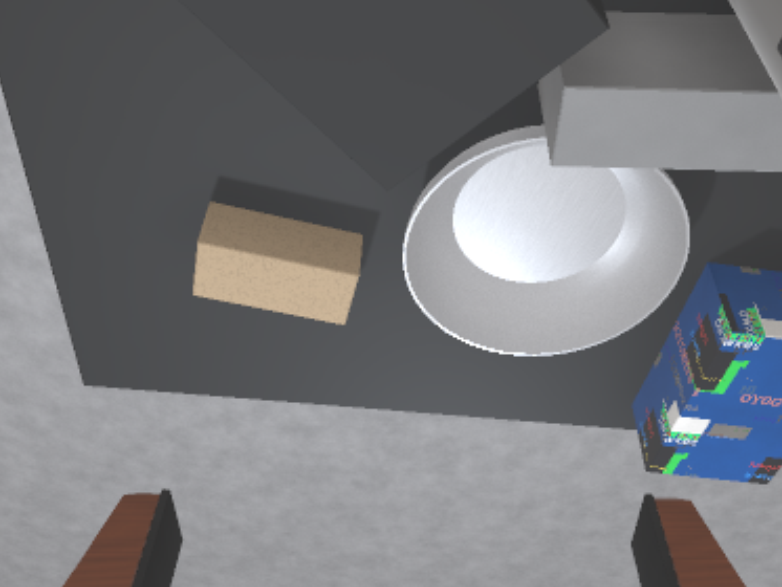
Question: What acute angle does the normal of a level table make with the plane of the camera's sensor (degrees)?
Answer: 47

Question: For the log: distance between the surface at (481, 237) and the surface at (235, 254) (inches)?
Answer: 6.0

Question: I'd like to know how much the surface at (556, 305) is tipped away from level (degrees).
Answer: 39

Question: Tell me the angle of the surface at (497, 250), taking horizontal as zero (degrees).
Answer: 0

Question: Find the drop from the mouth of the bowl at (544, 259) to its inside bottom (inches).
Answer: 1.5

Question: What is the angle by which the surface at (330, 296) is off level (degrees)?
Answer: 0

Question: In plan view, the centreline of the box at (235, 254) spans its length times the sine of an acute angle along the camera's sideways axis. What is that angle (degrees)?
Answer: 79

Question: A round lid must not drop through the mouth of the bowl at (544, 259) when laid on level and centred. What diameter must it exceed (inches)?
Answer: 6.4

